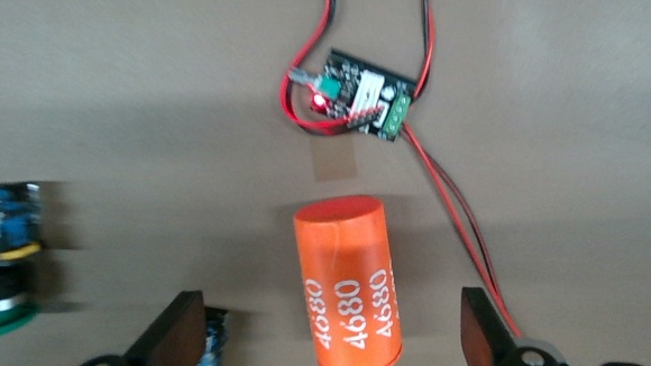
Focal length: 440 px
Prompt: what's the forward distance to the orange cylinder @ (342, 241) from the fingertips along the tool axis
Roughly is fine.
Response: 0.04m.

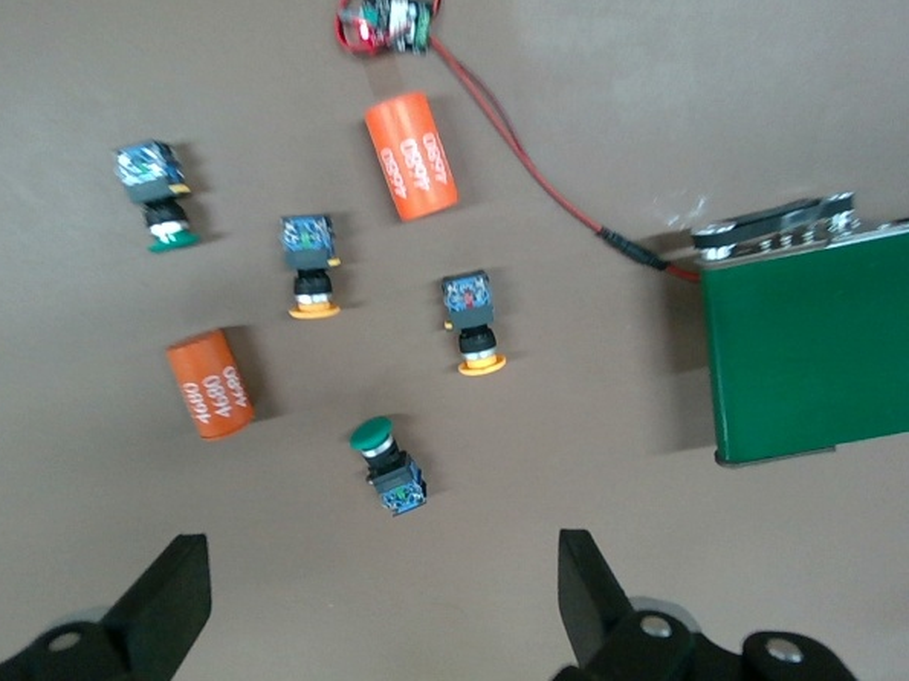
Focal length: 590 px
Prompt: what's the forward distance to the orange cylinder @ (401, 124) from the fingertips along the tool axis
Roughly is fine.
Response: 0.26m.

